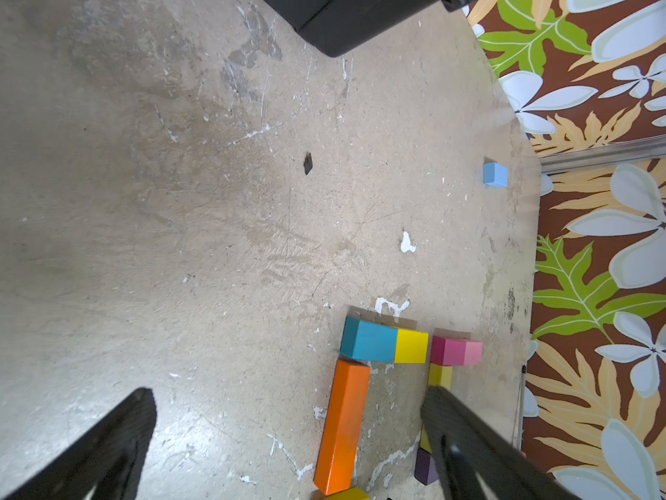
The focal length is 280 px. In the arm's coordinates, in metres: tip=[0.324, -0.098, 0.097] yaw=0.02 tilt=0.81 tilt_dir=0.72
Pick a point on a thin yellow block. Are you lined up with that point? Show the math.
Thin yellow block: at (439, 377)
Where the gripper would land if it went straight down: (201, 341)
Offset right in the image: about 0.274 m
Offset up in the image: about -0.088 m
Image right, in the arm's axes = (cos(yaw), sin(yaw)) = (cos(0.02), sin(0.02)) = (1.000, 0.020)
Image up, in the arm's axes = (-sin(yaw), cos(yaw)) = (-0.020, 1.000)
Move = offset right * image right + offset up * image up = 0.274 * (1.000, 0.020) + (-0.088) * (-0.020, 1.000) = (0.276, -0.083) m
Goal = tip + move = (0.324, -0.098) + (0.276, -0.083) = (0.600, -0.181) m
Length of the move = sqrt(0.276^2 + (-0.083)^2) = 0.288 m
Lined up (within 0.02 m)? 0.288 >= 0.02, so no
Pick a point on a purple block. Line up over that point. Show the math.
Purple block: at (425, 469)
Where the gripper would land if it went straight down: (201, 341)
Offset right in the image: about 0.249 m
Offset up in the image: about -0.177 m
Image right, in the arm's axes = (cos(yaw), sin(yaw)) = (cos(0.02), sin(0.02)) = (1.000, 0.020)
Image up, in the arm's axes = (-sin(yaw), cos(yaw)) = (-0.020, 1.000)
Move = offset right * image right + offset up * image up = 0.249 * (1.000, 0.020) + (-0.177) * (-0.020, 1.000) = (0.253, -0.172) m
Goal = tip + move = (0.324, -0.098) + (0.253, -0.172) = (0.577, -0.270) m
Length of the move = sqrt(0.253^2 + (-0.172)^2) = 0.306 m
Lined up before moving (within 0.02 m)? 0.306 >= 0.02, so no
